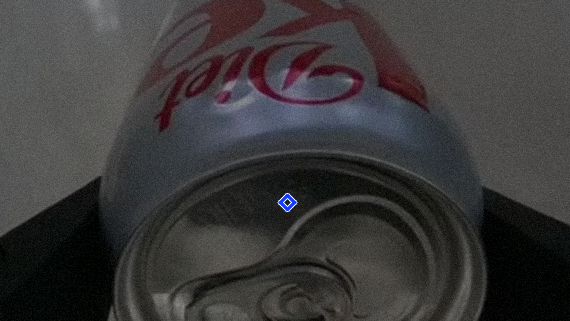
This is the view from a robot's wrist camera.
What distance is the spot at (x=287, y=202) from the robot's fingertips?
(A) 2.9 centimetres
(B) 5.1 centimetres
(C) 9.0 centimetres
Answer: (A)
